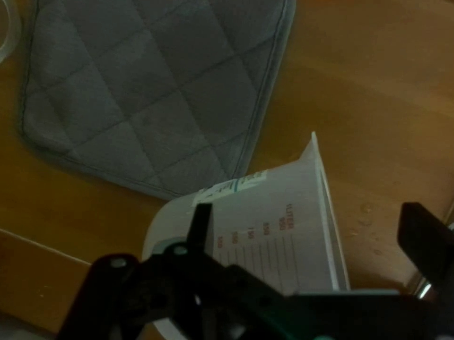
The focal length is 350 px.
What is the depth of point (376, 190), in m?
0.286
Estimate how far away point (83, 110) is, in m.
0.295
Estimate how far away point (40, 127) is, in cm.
30.3
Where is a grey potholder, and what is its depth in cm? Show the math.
Location: (153, 70)
Opposite edges: (24, 99), (268, 99)
Span in the image = 268 - 24 = 244 px
True span: about 21.0 cm
Depth = focal length * true span / span in the image = 350 * 21.0 / 244 = 30.1 cm
